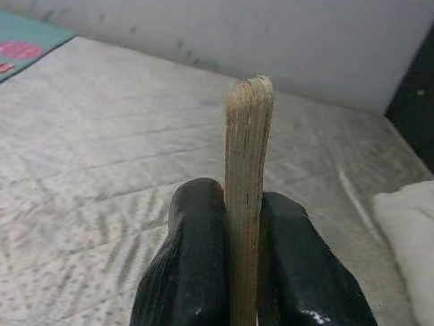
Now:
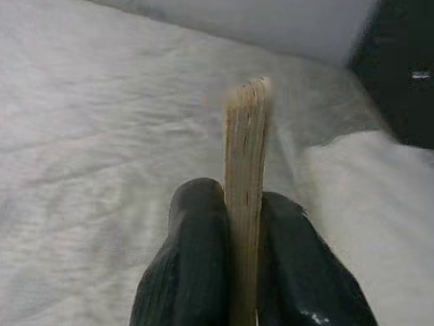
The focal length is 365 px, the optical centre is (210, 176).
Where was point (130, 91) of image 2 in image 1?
[207, 140]
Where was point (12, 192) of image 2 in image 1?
[137, 232]
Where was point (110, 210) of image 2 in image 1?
hidden
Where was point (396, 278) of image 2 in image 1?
out of view
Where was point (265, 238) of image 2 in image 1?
on the gripper
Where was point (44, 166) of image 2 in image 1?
[156, 209]
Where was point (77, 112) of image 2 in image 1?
[169, 159]
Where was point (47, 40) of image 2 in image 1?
[127, 93]
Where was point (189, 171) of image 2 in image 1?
hidden
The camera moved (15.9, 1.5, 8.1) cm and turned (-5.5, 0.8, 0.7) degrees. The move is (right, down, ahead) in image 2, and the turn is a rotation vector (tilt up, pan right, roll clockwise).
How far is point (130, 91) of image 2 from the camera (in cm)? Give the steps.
Same point in image 1: (207, 140)
Lens distortion: small
Corrected for the turn = (207, 140) rotated by (5.5, -0.8, -0.7) degrees = (201, 104)
Shift in x = 201 - 130 = 71 px
Pixels from centre = 201 - 210 = -9 px
Depth = (focal length * move right - pixels from centre * move ahead) / shift = (365 * 15.9 - (-9) * 8.1) / 71 = (5803.5 - (-72.9)) / 71 = 5876.4 / 71 = 82.8 cm
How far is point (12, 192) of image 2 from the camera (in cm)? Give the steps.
Same point in image 1: (137, 232)
Lens distortion: small
Corrected for the turn = (137, 232) rotated by (5.5, -0.8, -0.7) degrees = (133, 198)
Shift in x = 133 - 12 = 121 px
Pixels from centre = 133 - 210 = -77 px
Depth = (focal length * move right - pixels from centre * move ahead) / shift = (365 * 15.9 - (-77) * 8.1) / 121 = (5803.5 - (-623.7)) / 121 = 6427.2 / 121 = 53.1 cm
